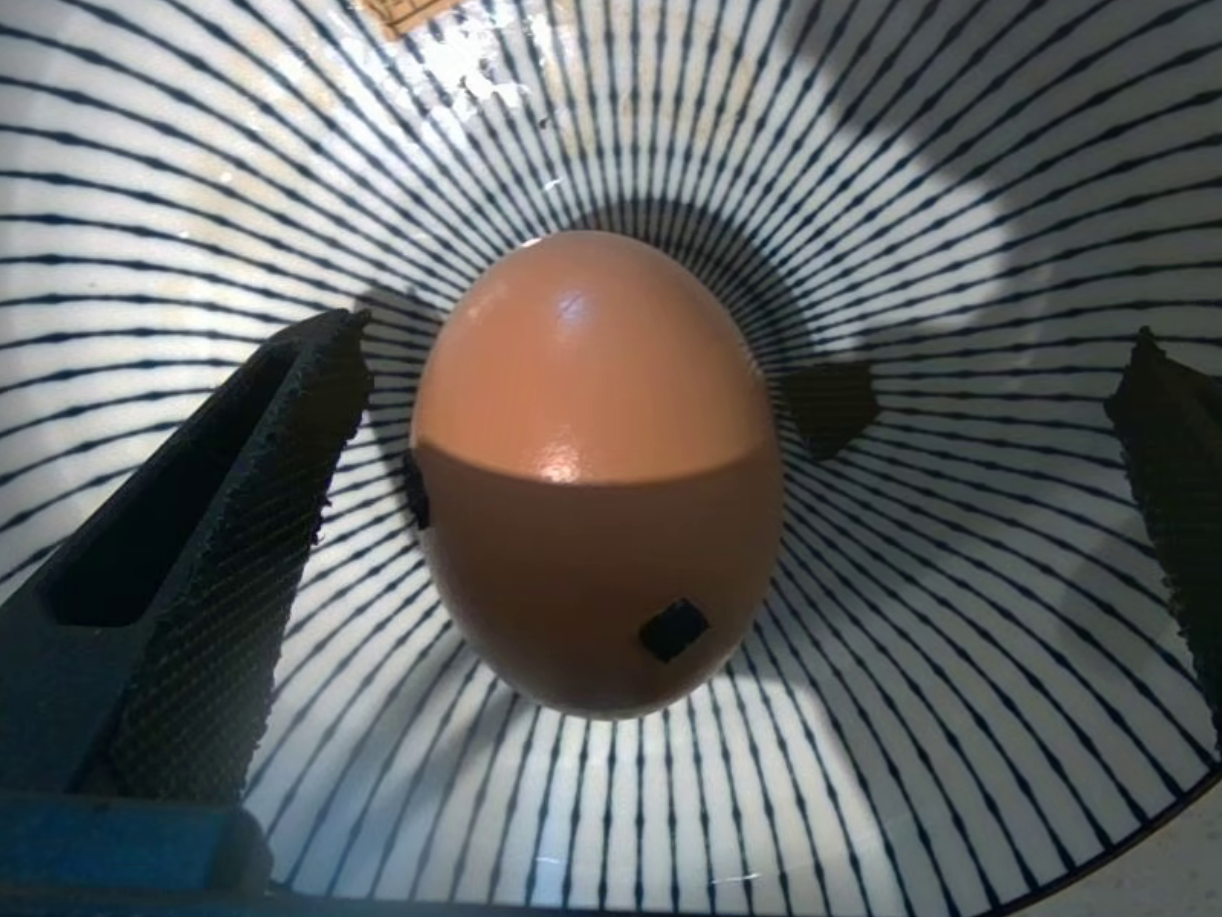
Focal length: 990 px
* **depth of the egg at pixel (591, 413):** 3.9 in
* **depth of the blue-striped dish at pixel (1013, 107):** 4.8 in
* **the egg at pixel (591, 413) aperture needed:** 1.5 in
